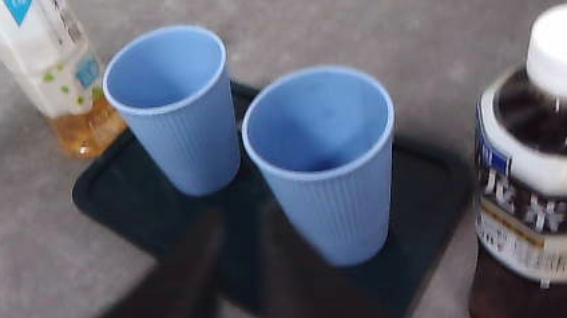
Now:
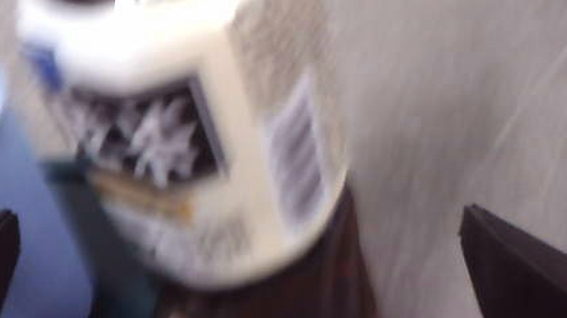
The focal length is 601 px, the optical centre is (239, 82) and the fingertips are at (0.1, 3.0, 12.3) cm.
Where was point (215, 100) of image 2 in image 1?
out of view
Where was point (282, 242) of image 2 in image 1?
out of view
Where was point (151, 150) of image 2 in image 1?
[542, 216]
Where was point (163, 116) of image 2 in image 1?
[557, 206]
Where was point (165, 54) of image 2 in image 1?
out of view
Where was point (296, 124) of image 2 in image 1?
out of view
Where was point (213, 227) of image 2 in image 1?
[550, 253]
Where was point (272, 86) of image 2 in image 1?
out of view
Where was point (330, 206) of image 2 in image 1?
out of view
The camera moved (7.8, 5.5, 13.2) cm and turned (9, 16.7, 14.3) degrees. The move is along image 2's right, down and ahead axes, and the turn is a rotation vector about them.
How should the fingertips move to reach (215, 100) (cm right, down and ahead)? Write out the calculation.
In image 1: out of view, so can't triangulate
Depth ≈ 11.7 cm
Right of the camera = (x - centre x) × depth / focal length = (215 - 239) × 11.7 / 601 = -0.5 cm
Down from the camera = (y - centre y) × depth / focal length = (100 - 82) × 11.7 / 601 = 0.4 cm
From the fingertips = (right, down, depth) - fingertips = (-0.5, 0.4, 11.7) - (0.1, 3.0, 12.3) = (-0.6, -2.6, -0.6) cm
Between the fingers? no
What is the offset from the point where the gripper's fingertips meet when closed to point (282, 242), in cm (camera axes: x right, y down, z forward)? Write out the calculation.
In image 1: out of view, so can't triangulate
Depth ≈ 14.9 cm
Right of the camera = (x - centre x) × depth / focal length = (282 - 239) × 14.9 / 601 = 1.1 cm
Down from the camera = (y - centre y) × depth / focal length = (242 - 82) × 14.9 / 601 = 4.0 cm
From the fingertips = (right, down, depth) - fingertips = (1.1, 4.0, 14.9) - (0.1, 3.0, 12.3) = (1.0, 1.0, 2.6) cm
Between the fingers? no
